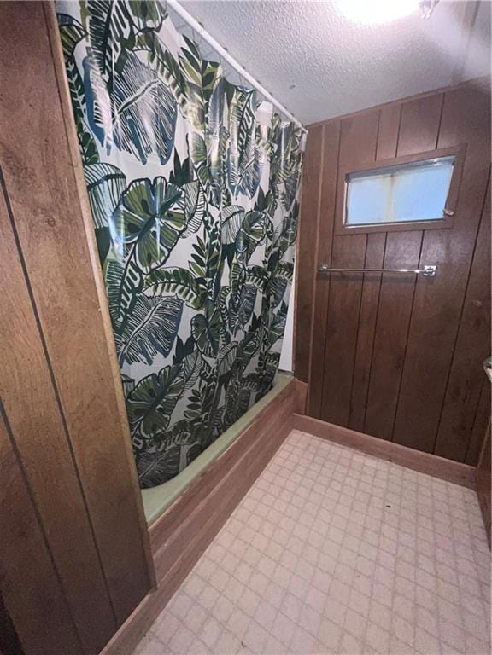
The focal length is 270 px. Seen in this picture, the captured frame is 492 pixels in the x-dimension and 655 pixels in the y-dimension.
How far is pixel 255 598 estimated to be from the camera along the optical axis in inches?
39.6

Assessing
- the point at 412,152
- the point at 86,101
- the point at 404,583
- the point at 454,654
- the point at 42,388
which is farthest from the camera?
the point at 412,152

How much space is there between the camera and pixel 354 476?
1.55 meters

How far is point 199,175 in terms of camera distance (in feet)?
3.13

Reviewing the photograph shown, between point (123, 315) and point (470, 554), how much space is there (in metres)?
1.70

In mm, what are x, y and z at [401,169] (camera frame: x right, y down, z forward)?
(781, -798, 1345)

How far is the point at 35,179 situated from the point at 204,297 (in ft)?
2.07

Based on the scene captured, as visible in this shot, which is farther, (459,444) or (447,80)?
(459,444)

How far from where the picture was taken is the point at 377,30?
884mm

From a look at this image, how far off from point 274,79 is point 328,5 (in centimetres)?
37

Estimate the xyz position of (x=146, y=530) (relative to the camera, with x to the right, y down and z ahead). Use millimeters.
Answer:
(-314, 643, 842)

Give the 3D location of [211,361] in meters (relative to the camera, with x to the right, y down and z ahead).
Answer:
(-0.15, 0.15, 1.19)

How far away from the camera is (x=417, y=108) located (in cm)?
124

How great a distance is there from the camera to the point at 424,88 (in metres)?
1.17

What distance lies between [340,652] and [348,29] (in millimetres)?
2045

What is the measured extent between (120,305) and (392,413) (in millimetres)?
1586

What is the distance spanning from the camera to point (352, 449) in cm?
175

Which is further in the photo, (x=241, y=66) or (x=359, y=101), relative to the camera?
(x=359, y=101)

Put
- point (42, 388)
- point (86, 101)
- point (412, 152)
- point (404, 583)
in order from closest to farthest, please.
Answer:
point (42, 388), point (86, 101), point (404, 583), point (412, 152)

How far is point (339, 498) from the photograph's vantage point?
4.63ft

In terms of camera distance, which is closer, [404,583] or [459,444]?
[404,583]

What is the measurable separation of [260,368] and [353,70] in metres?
1.44

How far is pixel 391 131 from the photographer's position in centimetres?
130
